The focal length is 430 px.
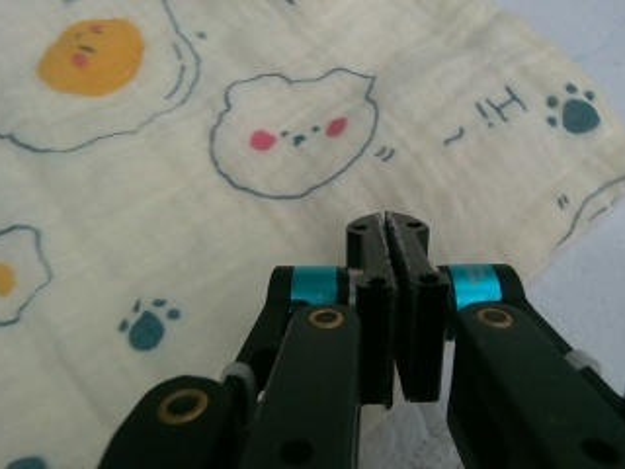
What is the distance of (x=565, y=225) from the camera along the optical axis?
0.369ft

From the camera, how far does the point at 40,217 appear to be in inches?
5.14

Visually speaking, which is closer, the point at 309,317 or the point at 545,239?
the point at 309,317

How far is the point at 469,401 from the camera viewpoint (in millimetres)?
66

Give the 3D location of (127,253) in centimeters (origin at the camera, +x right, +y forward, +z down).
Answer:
(-5.2, 12.3, 0.5)

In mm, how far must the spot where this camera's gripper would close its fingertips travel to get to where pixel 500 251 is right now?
35

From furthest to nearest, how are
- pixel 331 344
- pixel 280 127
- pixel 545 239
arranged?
1. pixel 280 127
2. pixel 545 239
3. pixel 331 344

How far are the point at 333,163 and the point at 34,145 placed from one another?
0.314 ft

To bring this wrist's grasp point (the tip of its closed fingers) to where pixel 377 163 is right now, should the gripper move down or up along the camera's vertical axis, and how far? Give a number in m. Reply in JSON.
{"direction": "up", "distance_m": 0.028}

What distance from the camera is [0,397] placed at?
0.370 ft

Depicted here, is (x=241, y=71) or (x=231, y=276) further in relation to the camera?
(x=241, y=71)

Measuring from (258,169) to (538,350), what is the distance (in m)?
0.092

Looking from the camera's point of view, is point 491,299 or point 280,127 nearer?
point 491,299

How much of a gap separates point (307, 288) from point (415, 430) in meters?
0.047

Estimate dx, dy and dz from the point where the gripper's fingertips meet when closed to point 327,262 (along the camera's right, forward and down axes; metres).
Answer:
(-0.012, -0.004, 0.001)

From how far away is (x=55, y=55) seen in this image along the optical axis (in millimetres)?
153

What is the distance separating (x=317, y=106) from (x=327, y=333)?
0.089m

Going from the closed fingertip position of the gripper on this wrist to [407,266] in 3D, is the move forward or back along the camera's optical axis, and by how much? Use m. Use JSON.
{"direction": "back", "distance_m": 0.033}

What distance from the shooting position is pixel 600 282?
0.106 metres

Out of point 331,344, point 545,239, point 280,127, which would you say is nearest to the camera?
point 331,344

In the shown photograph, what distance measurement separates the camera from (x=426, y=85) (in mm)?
133

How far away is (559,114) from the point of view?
0.408 feet

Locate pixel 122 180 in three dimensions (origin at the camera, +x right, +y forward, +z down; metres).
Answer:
(-0.057, 0.132, -0.016)

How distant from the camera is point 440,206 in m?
0.118

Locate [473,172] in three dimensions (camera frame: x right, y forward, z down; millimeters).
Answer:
(47, 121, -18)

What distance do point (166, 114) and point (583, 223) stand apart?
0.129 metres
